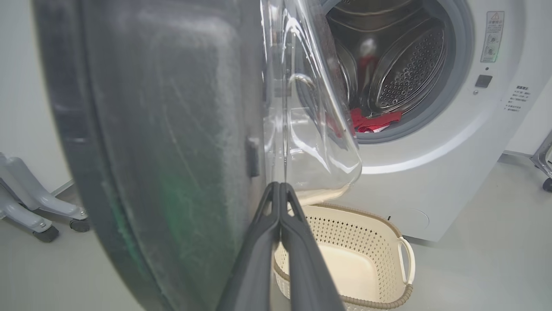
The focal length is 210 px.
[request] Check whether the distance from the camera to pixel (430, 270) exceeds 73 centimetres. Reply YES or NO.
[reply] NO
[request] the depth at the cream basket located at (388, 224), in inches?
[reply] Seen from the camera, the cream basket located at (388, 224) lies at a depth of 17.2 inches.
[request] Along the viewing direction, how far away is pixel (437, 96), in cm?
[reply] The z-distance from the camera to pixel (437, 96) is 37.4 centimetres.
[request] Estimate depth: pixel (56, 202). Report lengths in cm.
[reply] The depth of pixel (56, 202) is 52.7 centimetres.
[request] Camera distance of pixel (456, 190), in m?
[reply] Pixel (456, 190) has a depth from the camera of 0.454 metres.
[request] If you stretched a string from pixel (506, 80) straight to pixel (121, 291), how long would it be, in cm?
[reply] In the real scene, pixel (506, 80) and pixel (121, 291) are separated by 79.9 centimetres, point to point.
